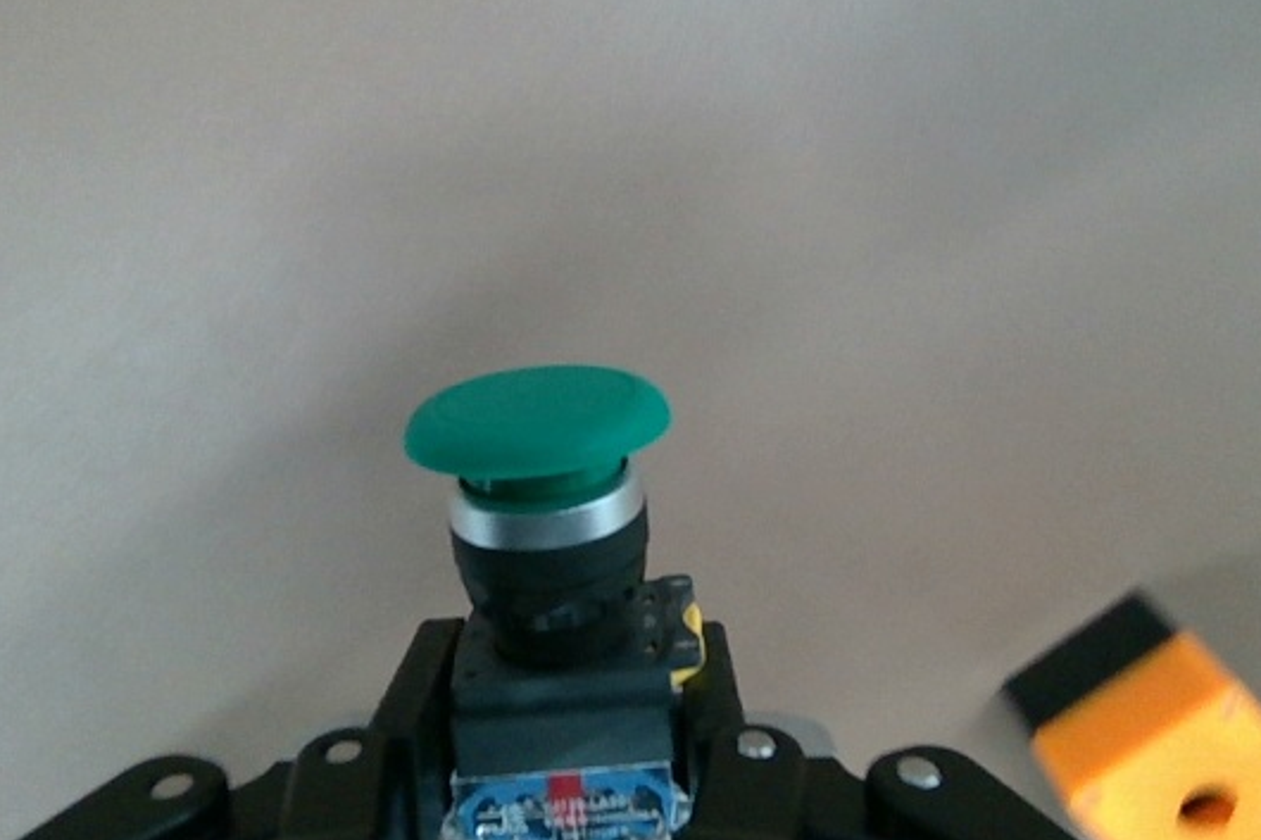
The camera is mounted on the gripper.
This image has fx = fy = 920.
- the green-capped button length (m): 0.039
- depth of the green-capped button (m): 0.133
